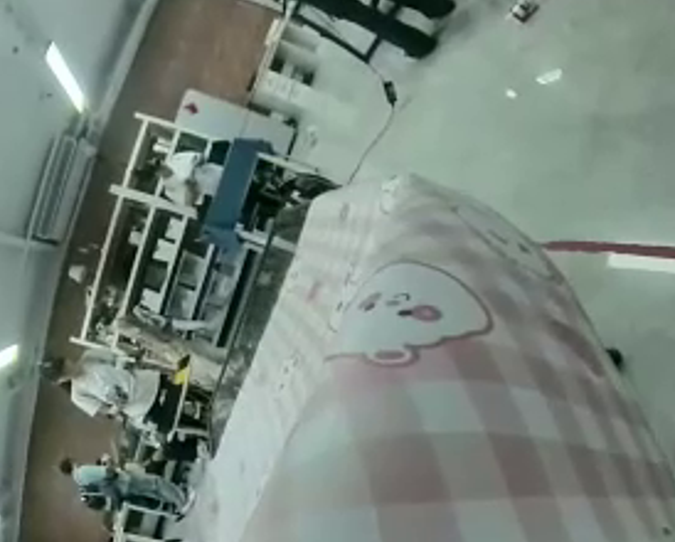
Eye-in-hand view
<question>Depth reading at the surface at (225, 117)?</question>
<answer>approximately 4.34 m</answer>
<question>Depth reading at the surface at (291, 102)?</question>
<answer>approximately 4.68 m</answer>
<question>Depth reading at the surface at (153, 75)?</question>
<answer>approximately 4.23 m</answer>
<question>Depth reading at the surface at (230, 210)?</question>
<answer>approximately 2.83 m</answer>
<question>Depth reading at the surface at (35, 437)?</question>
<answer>approximately 3.07 m</answer>
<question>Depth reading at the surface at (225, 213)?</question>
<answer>approximately 2.82 m</answer>
